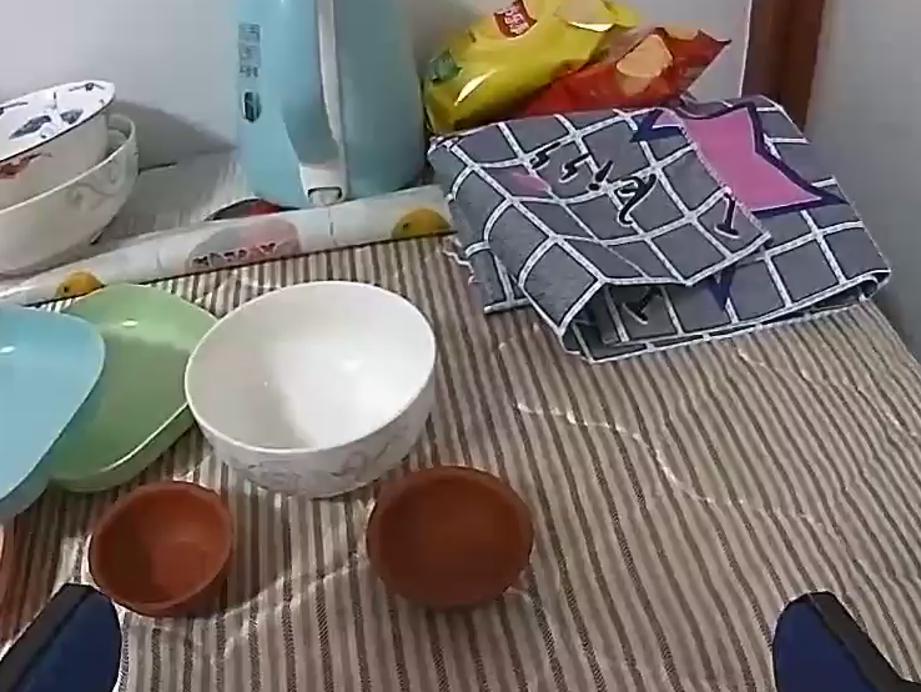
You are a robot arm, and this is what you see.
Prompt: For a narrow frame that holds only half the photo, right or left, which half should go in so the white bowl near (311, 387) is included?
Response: Left

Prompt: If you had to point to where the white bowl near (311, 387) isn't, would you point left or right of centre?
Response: Right

